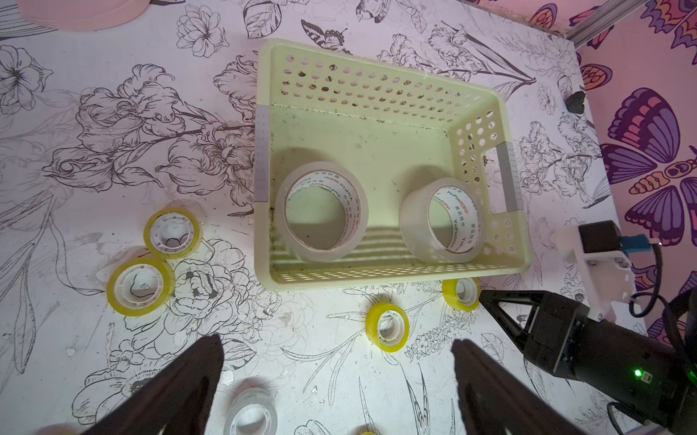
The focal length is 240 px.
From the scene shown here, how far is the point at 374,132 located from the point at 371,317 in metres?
0.22

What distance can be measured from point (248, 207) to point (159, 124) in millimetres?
122

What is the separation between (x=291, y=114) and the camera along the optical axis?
302 millimetres

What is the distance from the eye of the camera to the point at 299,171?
0.807ft

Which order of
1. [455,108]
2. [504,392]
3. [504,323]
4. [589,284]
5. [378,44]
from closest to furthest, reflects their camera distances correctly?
[504,392] → [589,284] → [504,323] → [455,108] → [378,44]

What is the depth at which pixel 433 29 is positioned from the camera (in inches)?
16.37

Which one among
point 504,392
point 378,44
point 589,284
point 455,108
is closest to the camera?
point 504,392

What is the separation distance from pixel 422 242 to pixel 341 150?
147 millimetres

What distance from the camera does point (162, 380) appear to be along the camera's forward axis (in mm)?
68

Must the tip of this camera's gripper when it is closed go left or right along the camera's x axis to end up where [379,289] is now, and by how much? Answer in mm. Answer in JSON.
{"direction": "right", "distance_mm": 54}

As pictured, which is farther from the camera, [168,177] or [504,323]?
[504,323]

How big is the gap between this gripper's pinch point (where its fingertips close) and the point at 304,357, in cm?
19.3

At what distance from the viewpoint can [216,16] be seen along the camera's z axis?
30.0 cm

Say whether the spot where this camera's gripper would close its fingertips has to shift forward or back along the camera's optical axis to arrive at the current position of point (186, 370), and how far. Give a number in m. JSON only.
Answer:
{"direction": "back", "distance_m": 0.021}

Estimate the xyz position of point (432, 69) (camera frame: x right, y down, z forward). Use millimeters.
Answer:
(156, -220, 397)

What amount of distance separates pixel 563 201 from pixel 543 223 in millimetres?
76

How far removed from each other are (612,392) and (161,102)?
48.1 centimetres

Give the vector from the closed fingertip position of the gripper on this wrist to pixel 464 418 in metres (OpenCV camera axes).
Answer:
(0.053, 0.028, 0.004)

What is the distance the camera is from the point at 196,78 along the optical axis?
0.912 feet

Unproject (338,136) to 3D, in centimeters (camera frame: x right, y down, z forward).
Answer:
(0.3, -9.3, 31.7)

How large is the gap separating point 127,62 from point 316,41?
0.22 m

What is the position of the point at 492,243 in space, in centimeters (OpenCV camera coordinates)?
(18.9, 3.4, 29.4)

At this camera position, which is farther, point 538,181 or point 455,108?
point 538,181

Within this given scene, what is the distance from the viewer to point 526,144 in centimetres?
43.5

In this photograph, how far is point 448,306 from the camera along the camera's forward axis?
327 mm

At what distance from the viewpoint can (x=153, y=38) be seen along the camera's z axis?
10.68 inches
